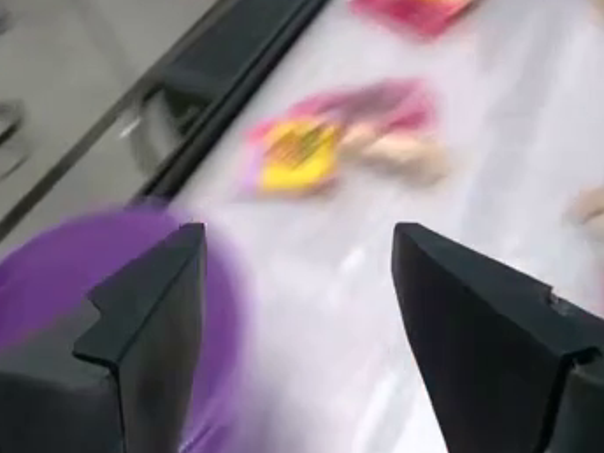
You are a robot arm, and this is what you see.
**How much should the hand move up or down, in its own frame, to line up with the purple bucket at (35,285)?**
down: 4.3 inches

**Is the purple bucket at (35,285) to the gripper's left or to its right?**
left

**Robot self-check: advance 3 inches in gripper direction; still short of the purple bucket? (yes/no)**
yes

